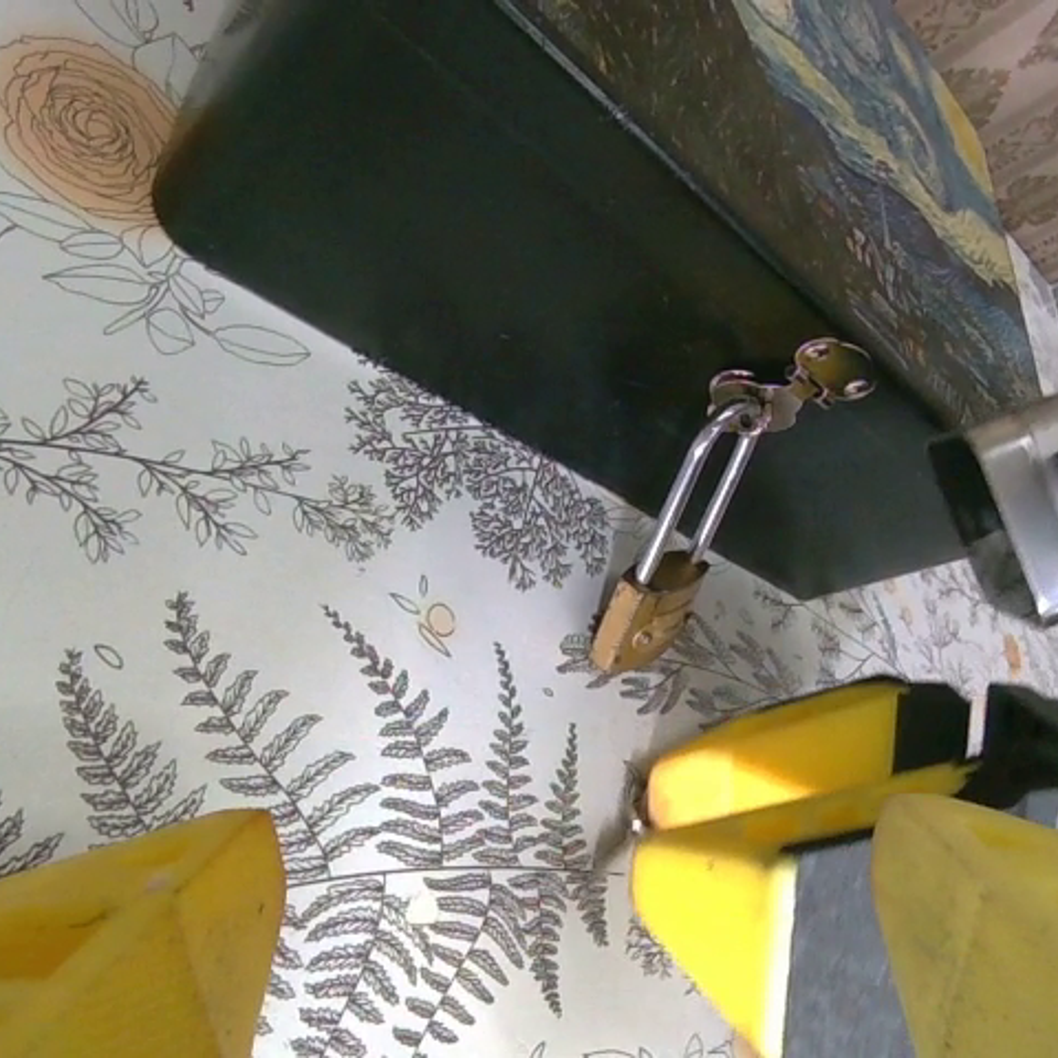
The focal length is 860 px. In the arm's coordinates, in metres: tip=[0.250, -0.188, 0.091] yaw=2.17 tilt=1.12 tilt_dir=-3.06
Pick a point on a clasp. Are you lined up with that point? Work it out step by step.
Clasp: at (812, 382)
Spot straight below the gripper: (247, 881)
Error right in the picture ~ 0.074 m
Error up in the picture ~ 0.098 m
Picture right, in the arm's axes = (cos(yaw), sin(yaw)) = (cos(2.17), sin(2.17)) = (-0.564, 0.826)
Picture up, in the arm's axes = (-sin(yaw), cos(yaw)) = (-0.826, -0.564)
Move = error right * picture right + error up * picture up = 0.074 * (-0.564, 0.826) + 0.098 * (-0.826, -0.564) = (-0.123, 0.006) m
Target = tip + move = (0.250, -0.188) + (-0.123, 0.006) = (0.127, -0.182) m
Distance to move = sqrt((-0.123)**2 + 0.006**2) = 0.123 m
Lined up (within 0.02 m)? 0.123 >= 0.02, so no
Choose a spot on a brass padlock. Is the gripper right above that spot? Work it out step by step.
Brass padlock: at (646, 620)
Spot straight below the gripper: (247, 881)
Error right in the picture ~ 0.079 m
Error up in the picture ~ 0.060 m
Picture right, in the arm's axes = (cos(yaw), sin(yaw)) = (cos(2.17), sin(2.17)) = (-0.564, 0.826)
Picture up, in the arm's axes = (-sin(yaw), cos(yaw)) = (-0.826, -0.564)
Move = error right * picture right + error up * picture up = 0.079 * (-0.564, 0.826) + 0.060 * (-0.826, -0.564) = (-0.094, 0.031) m
Target = tip + move = (0.250, -0.188) + (-0.094, 0.031) = (0.156, -0.157) m
Distance to move = sqrt((-0.094)**2 + 0.031**2) = 0.099 m
Lined up (within 0.02 m)? 0.099 >= 0.02, so no
